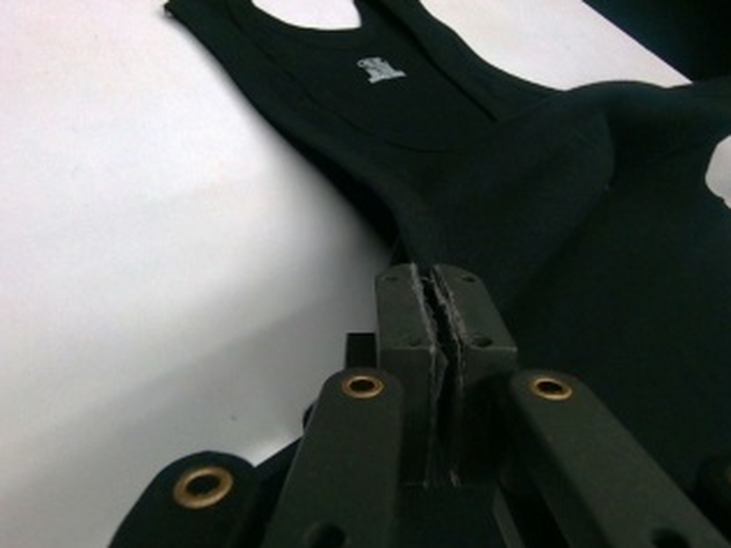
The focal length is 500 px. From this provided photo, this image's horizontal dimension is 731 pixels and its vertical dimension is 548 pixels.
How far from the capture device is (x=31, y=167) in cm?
20.0

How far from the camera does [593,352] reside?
22.9 centimetres

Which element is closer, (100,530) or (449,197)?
(100,530)

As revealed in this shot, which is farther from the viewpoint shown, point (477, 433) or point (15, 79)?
point (15, 79)

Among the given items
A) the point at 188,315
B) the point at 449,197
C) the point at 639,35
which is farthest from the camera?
the point at 639,35

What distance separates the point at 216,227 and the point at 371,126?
0.401ft

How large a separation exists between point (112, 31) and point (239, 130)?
0.307ft

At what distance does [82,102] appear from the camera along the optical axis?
0.229 meters

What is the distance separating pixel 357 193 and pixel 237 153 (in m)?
0.060

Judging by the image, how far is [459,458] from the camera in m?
0.079

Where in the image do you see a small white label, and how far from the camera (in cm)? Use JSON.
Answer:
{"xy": [382, 70], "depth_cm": 33.1}

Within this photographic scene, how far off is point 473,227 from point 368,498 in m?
0.173

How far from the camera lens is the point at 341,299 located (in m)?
0.206

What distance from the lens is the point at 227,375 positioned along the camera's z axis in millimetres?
172

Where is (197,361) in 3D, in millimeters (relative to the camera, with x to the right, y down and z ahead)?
(-57, 30, 172)

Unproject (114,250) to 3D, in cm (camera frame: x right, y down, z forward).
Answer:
(-9.3, -0.9, 18.9)

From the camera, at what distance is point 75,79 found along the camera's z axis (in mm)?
237

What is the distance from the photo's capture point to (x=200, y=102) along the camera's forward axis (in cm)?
25.5
